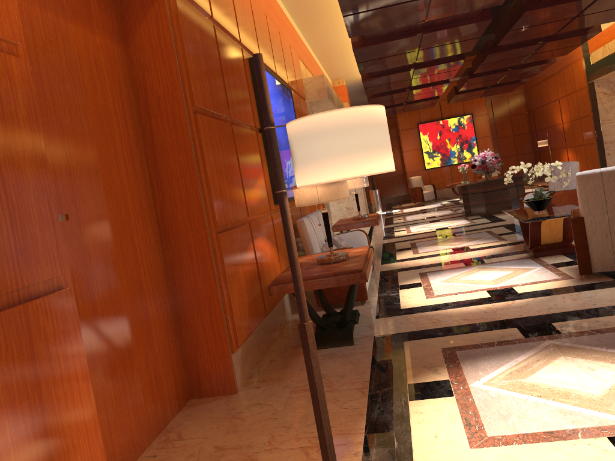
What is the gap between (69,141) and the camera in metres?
2.65

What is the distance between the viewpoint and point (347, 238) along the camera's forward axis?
691 centimetres

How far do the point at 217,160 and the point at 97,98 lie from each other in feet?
3.10

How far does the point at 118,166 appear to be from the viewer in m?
3.08

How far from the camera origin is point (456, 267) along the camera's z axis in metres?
6.32

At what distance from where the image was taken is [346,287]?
5.26m

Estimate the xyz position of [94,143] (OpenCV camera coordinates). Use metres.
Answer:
(-1.15, -0.35, 2.87)

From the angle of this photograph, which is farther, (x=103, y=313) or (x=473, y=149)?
(x=473, y=149)

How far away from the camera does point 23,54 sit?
73.0 inches

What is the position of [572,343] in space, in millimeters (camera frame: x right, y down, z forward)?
(1651, 834, 3314)

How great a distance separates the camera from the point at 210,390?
3.48m

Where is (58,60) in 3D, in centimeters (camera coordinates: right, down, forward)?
(-125, -74, 267)

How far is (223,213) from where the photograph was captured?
3.64m

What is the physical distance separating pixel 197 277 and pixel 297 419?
1.10 m

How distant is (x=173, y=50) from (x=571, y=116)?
1595 centimetres

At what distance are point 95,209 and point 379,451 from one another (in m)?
1.84

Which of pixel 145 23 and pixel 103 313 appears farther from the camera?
pixel 145 23

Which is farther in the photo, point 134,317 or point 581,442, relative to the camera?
point 134,317

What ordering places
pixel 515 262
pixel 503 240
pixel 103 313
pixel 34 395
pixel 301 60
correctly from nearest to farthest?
pixel 34 395 → pixel 103 313 → pixel 515 262 → pixel 503 240 → pixel 301 60

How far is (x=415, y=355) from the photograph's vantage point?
358 centimetres

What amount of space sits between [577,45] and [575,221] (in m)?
8.65

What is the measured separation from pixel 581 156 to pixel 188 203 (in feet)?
51.6

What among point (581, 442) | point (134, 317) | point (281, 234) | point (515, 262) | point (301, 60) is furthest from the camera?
point (301, 60)
